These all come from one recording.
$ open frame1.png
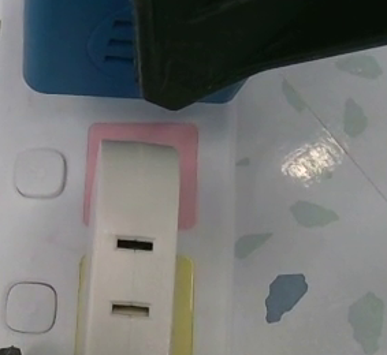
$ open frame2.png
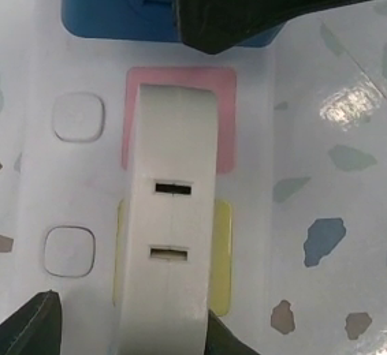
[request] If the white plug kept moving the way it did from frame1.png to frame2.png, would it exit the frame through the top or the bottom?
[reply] the top
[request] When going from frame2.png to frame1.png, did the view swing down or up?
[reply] up
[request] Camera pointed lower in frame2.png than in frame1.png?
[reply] yes
